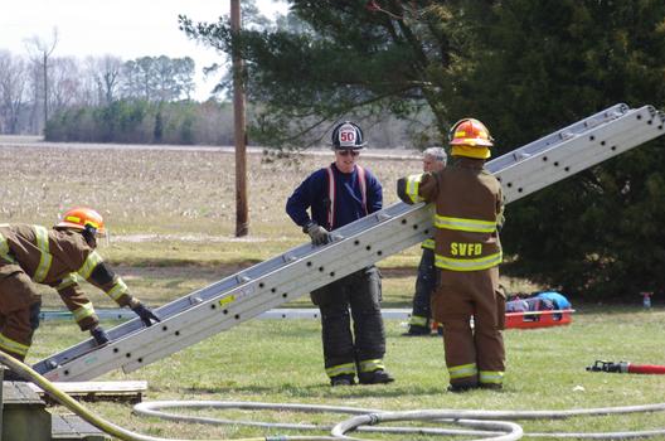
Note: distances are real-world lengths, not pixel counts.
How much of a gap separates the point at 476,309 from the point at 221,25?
113 feet

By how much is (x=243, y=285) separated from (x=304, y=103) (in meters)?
32.4

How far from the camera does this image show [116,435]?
13602 mm

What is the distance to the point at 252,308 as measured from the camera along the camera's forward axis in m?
19.0

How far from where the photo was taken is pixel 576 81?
37707 mm

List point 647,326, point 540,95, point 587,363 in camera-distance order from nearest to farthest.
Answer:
point 587,363
point 647,326
point 540,95

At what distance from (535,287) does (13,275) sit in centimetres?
2390

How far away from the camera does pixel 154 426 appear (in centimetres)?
1563

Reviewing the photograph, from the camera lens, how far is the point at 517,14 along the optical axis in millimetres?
38581

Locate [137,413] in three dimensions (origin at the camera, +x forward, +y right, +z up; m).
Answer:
(16.29, -1.19, -1.18)

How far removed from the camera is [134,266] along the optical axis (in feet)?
164

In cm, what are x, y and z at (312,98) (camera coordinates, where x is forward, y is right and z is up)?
(5091, -37, 233)

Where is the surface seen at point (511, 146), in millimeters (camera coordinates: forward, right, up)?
(37983, 2561, 1052)

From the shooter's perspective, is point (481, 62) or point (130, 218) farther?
point (130, 218)

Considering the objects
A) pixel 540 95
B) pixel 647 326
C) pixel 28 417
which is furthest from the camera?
pixel 540 95

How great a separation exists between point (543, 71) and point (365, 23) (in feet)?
42.9

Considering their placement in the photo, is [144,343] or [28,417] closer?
[28,417]

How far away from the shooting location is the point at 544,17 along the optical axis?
3830 cm

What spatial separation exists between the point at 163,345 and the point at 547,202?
64.7 ft

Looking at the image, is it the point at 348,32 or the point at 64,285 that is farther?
the point at 348,32

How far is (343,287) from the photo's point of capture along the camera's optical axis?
20.0m

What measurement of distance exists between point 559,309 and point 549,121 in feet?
25.8

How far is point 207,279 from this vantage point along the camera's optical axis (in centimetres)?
4561
